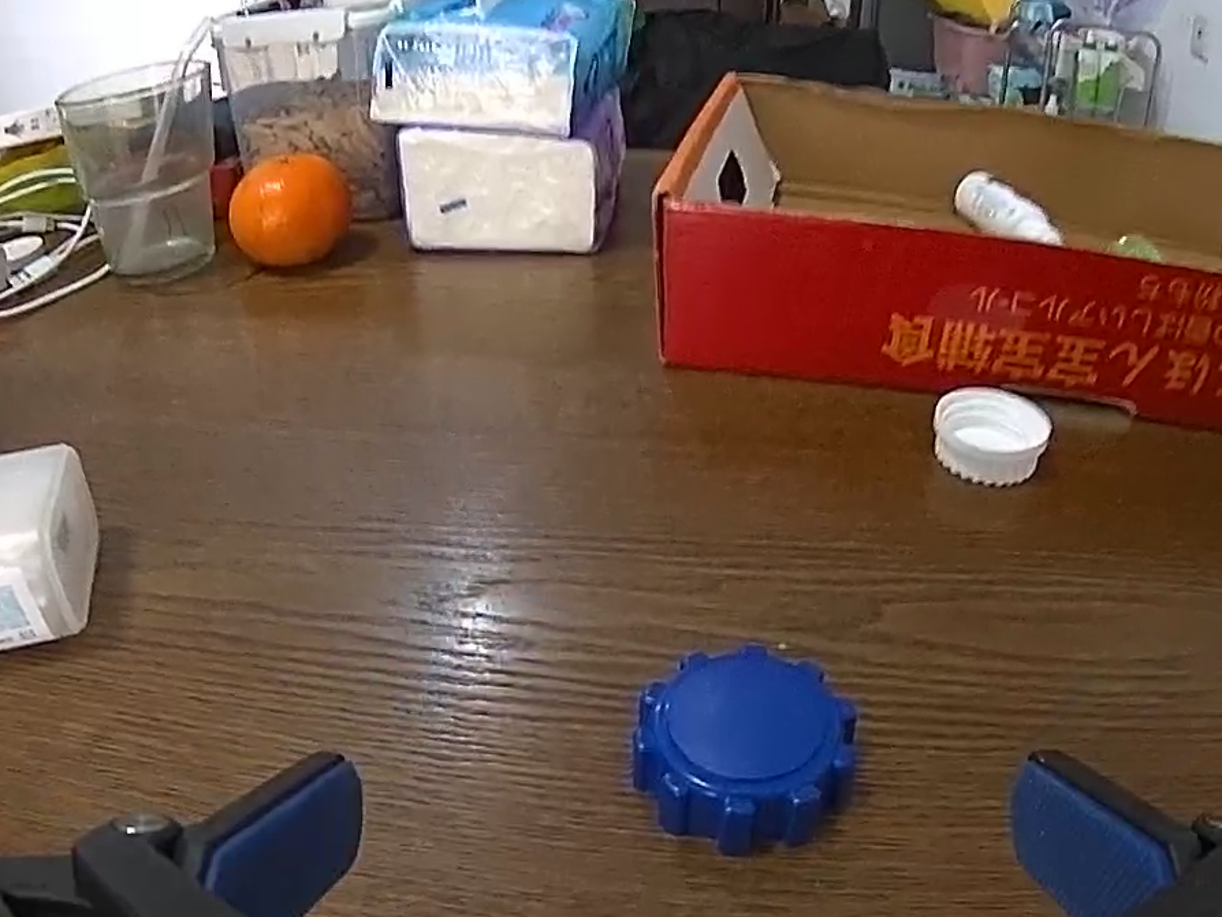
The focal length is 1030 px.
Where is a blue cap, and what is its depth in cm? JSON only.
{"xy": [744, 750], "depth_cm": 22.5}
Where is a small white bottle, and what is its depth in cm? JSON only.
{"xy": [1006, 208], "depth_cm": 50.2}
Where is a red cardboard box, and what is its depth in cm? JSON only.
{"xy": [1038, 331], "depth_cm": 36.5}
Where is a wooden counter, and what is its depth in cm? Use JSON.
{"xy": [450, 474], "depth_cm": 34.1}
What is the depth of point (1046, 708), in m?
0.259
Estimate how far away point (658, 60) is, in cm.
170.5
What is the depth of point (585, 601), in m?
0.291
